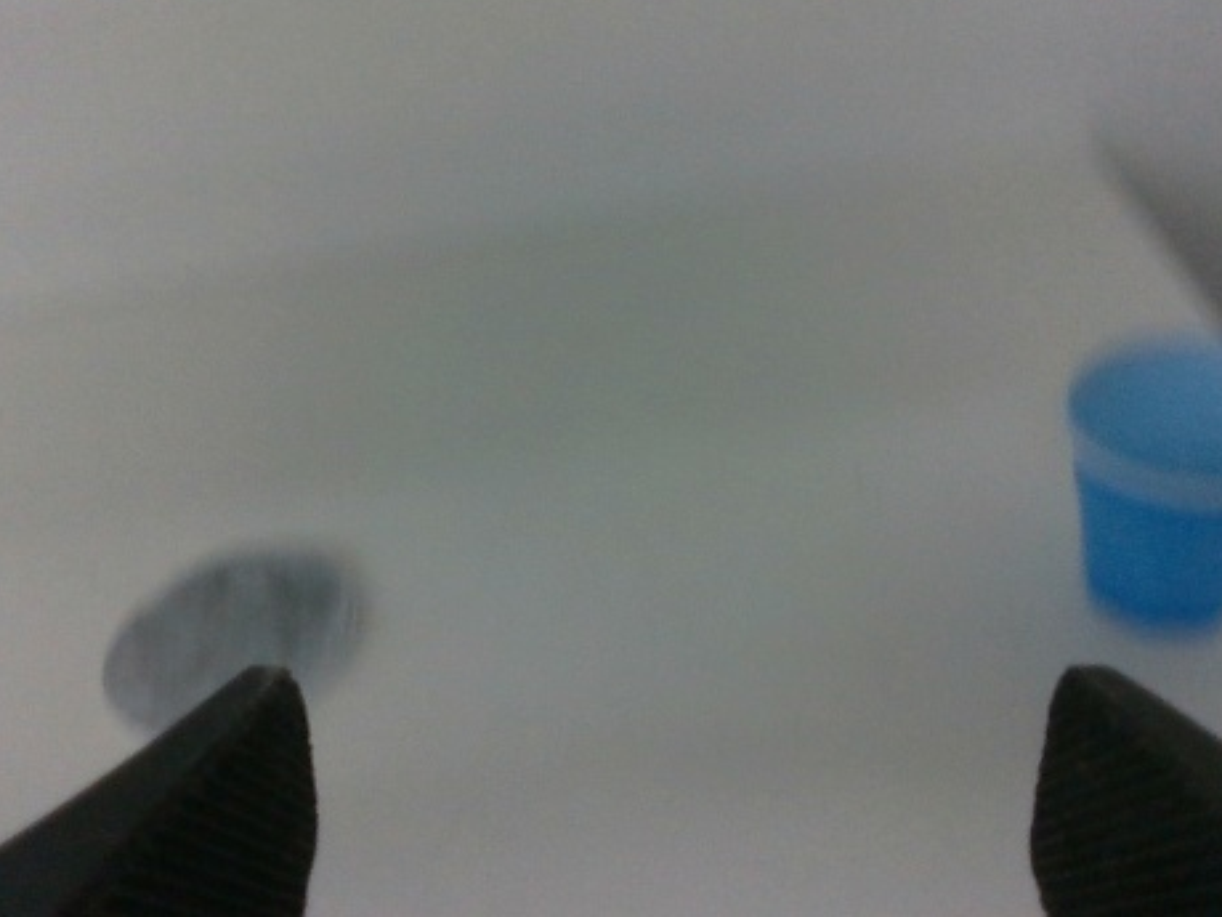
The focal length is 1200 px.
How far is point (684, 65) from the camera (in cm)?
57.0
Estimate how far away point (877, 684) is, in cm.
36.8
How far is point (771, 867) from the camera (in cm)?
33.0
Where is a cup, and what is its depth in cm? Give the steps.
Location: (1204, 413)
Edge pixels: (1204, 333), (1204, 628)
Apparent span = 628 − 333 = 295 px
Actual span ≈ 8.7 cm
Distance = focal length × actual span / apparent span = 1200 × 8.7 / 295 = 35.4 cm
